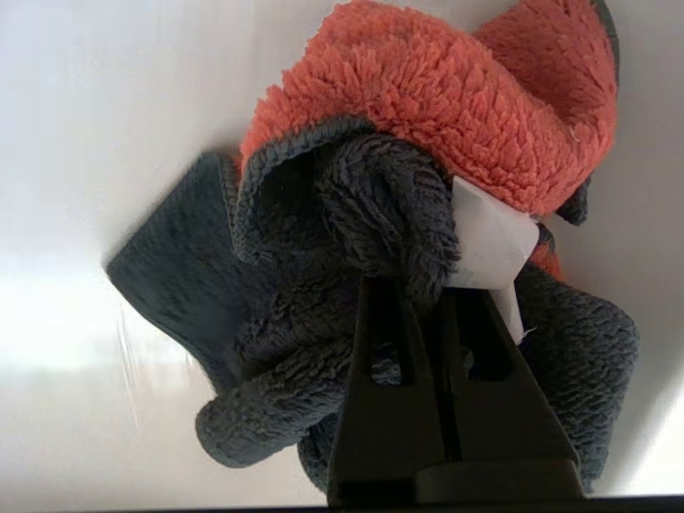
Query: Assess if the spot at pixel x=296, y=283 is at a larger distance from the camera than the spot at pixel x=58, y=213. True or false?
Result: False.
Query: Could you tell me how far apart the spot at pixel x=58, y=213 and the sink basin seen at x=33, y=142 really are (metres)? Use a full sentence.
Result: As the crow flies, the spot at pixel x=58, y=213 to the sink basin seen at x=33, y=142 is 0.026 m.
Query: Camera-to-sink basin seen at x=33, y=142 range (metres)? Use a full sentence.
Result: The sink basin seen at x=33, y=142 lies at roughly 0.170 m from the camera.
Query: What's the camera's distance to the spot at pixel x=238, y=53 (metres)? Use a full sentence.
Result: Judging by eye, the spot at pixel x=238, y=53 is 0.167 m from the camera.
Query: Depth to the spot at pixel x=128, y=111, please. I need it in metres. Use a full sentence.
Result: Relative to the camera, the spot at pixel x=128, y=111 sits at a depth of 0.173 m.
